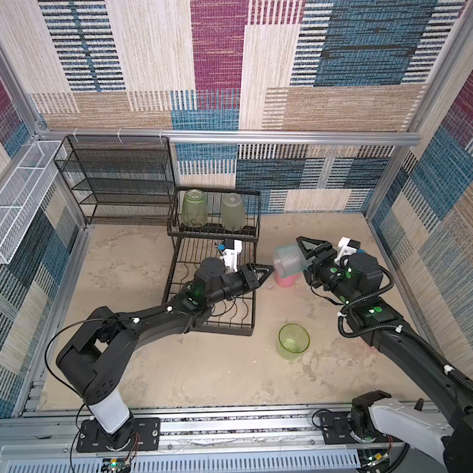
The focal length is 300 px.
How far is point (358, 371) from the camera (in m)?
0.849
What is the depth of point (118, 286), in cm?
103.1
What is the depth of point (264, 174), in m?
1.133
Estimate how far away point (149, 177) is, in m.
1.129
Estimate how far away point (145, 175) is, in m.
1.112
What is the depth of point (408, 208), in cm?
102.4
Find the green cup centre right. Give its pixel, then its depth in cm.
(294, 339), 89.5 cm
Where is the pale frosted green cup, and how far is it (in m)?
(233, 203), 0.856 m
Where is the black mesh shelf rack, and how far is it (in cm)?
(116, 179), 112.8 cm
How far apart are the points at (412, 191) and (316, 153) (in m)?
0.342
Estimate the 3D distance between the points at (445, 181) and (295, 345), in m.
0.639
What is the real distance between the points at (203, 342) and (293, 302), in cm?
32.2
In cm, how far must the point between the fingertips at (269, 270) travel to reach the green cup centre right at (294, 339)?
25.1
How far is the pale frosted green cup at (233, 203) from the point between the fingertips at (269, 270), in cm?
21.4
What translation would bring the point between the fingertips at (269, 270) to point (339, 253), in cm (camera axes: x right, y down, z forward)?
15.4, -4.7, -8.3
